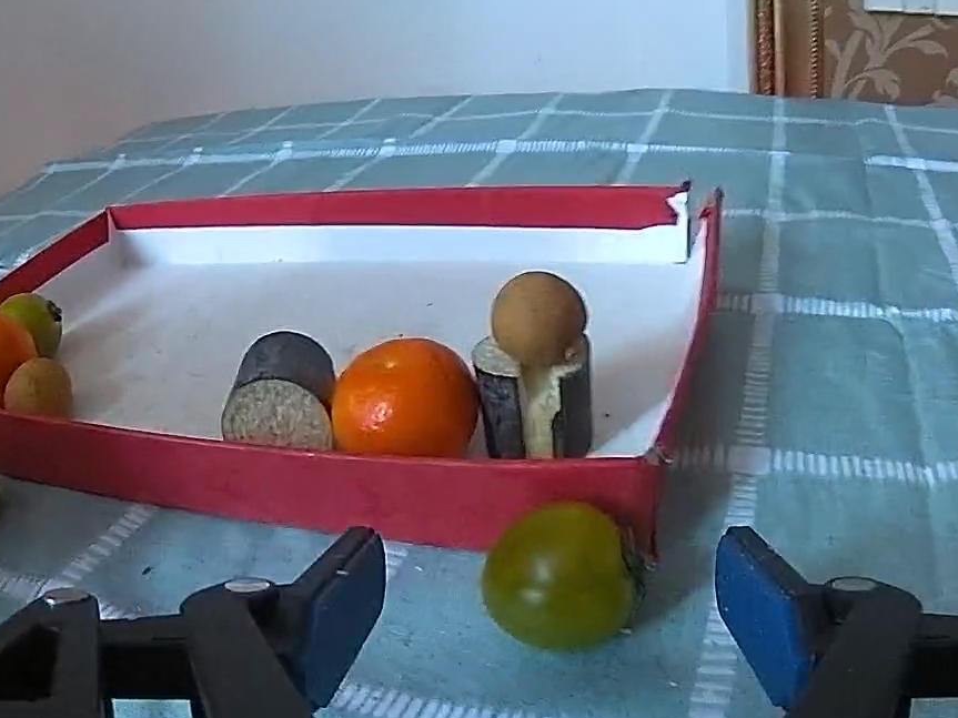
For an observer opposite the camera and looking at it, does the small green fruit at [32, 310] appear to the left of the green tomato at [556, 585]?
No.

If x-coordinates increased from the right edge toward the left edge, would the small green fruit at [32, 310] have a higher x-coordinate than the green tomato at [556, 585]?
Yes.

If a radar at the camera scanned the scene, which of the green tomato at [556, 585] or the small green fruit at [32, 310] would give the longer echo delay?
The small green fruit.

